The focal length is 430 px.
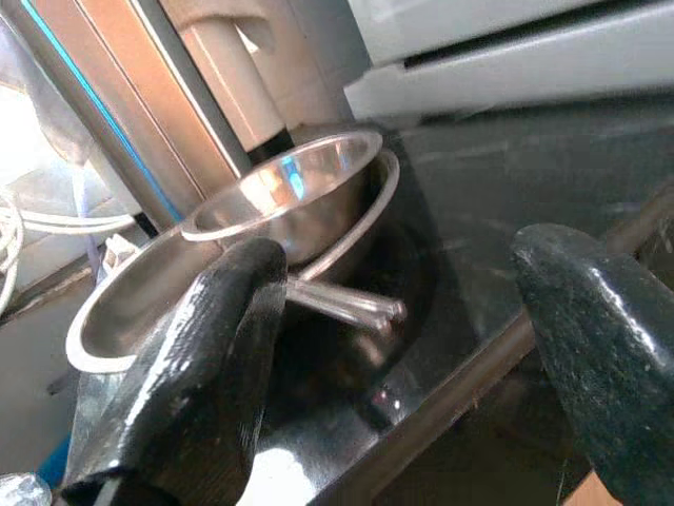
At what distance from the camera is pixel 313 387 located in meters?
0.153

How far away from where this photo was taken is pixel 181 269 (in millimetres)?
274

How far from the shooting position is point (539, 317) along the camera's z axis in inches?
3.37

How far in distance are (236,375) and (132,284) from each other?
0.226 meters

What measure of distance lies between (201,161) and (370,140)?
181 millimetres

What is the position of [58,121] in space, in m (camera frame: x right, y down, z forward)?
(-0.255, -0.116, 0.384)

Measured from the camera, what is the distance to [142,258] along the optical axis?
27.6 centimetres

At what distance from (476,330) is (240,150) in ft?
0.947

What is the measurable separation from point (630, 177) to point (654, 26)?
0.136m

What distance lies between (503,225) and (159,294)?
19.9cm

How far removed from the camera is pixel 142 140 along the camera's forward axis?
1.075 ft

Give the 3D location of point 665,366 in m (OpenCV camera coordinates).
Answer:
(0.044, 0.016, 0.055)

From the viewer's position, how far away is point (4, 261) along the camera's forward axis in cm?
36.3

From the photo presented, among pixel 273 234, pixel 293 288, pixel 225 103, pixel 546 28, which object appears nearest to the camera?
pixel 293 288

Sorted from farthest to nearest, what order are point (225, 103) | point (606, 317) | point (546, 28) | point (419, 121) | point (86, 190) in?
point (86, 190)
point (225, 103)
point (419, 121)
point (546, 28)
point (606, 317)

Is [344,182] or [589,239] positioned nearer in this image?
[589,239]

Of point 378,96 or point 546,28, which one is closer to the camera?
point 546,28

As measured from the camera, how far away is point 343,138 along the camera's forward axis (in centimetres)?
23.5

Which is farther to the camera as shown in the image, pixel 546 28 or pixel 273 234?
pixel 546 28

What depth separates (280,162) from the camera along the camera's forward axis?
265 mm

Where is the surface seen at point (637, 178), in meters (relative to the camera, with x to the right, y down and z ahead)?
(0.124, -0.029, 0.171)

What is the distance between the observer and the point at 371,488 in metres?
0.124

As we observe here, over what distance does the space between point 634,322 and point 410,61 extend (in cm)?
42.8
